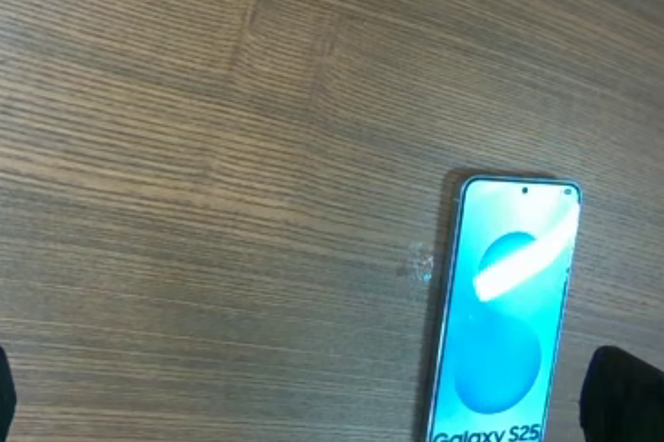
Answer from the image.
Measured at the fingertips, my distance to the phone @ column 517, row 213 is 8.5 inches.
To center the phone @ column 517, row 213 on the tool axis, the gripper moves 4.0 inches to the right and 2.9 inches down.
